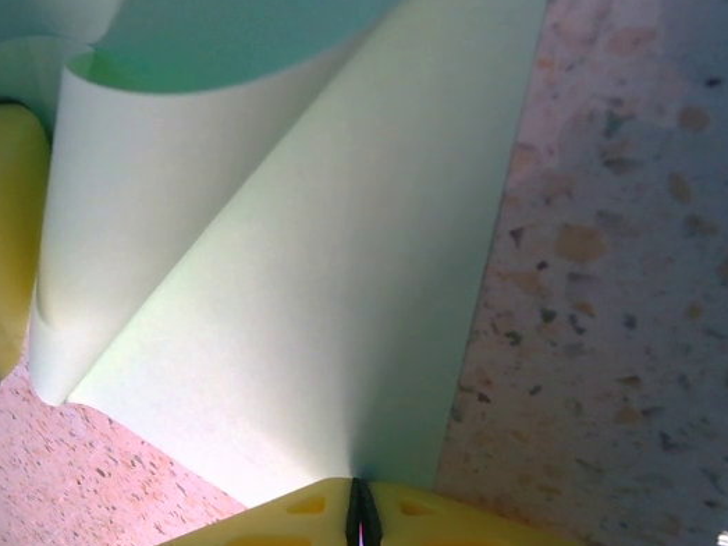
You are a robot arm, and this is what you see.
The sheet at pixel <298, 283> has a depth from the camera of 3.0 inches.
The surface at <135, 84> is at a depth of 3.0 inches.
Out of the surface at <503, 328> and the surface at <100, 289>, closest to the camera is the surface at <503, 328>.
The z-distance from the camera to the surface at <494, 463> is 2.8 inches.
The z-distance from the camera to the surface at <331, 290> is 2.9 inches.
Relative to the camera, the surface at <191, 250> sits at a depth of 3.4 inches.
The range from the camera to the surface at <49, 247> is 3.4 inches.
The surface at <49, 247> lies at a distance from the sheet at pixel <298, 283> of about 1.7 inches.
